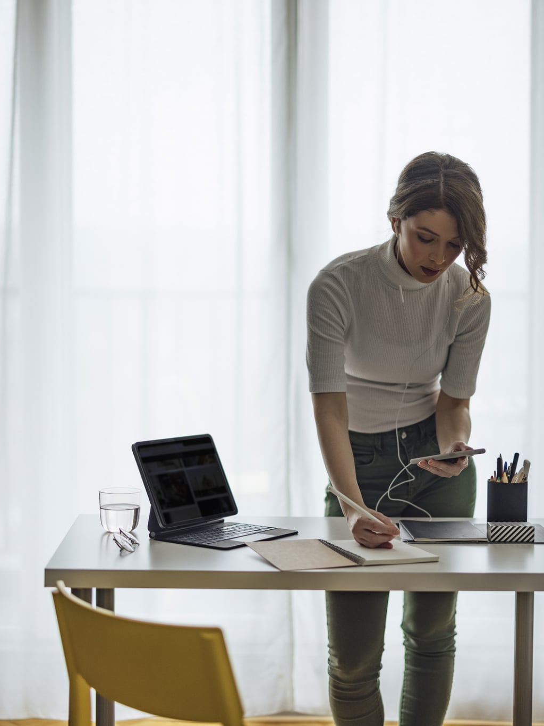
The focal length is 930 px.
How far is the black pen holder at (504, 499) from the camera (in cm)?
197.0
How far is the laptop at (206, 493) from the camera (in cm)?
194.3
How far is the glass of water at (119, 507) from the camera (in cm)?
189.8
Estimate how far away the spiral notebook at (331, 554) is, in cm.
174.6
